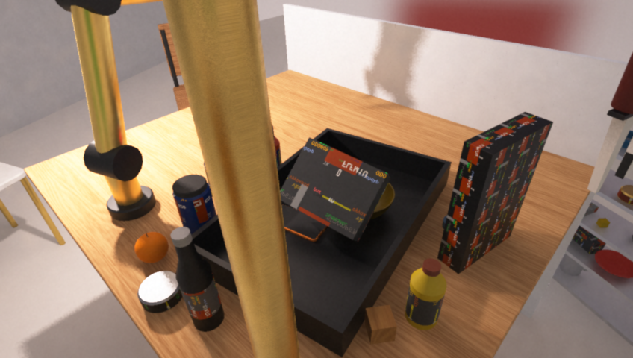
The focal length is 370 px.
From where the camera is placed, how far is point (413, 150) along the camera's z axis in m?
1.216

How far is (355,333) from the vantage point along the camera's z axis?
691mm

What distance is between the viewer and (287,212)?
969mm

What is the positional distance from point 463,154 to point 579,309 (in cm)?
133.7

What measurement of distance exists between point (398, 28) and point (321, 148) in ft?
2.405

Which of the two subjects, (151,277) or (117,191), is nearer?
(151,277)

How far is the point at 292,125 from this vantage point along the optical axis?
4.536 ft

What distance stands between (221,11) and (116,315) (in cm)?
175.4

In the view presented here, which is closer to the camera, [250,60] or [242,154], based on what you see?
[250,60]

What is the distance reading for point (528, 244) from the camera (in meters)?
0.866

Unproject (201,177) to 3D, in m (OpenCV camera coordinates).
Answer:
(-0.271, -0.004, 0.874)

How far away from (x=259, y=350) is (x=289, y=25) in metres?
1.624

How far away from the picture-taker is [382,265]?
0.734 m

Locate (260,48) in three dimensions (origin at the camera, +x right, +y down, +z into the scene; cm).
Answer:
(-3.4, -7.8, 22.2)

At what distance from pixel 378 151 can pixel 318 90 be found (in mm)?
630

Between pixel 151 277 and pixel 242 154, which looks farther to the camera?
pixel 151 277

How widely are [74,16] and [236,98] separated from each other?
0.778 m

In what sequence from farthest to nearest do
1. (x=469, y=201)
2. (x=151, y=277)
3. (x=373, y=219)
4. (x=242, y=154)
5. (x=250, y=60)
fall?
(x=373, y=219) > (x=151, y=277) > (x=469, y=201) > (x=242, y=154) > (x=250, y=60)

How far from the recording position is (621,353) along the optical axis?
1393mm

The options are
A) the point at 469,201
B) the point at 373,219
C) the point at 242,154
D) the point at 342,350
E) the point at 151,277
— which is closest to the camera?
the point at 242,154

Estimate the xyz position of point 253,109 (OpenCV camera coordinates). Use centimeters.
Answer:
(-3.9, -4.3, 22.9)

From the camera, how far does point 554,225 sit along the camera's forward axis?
91.3 centimetres

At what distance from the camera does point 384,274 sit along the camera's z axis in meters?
0.748
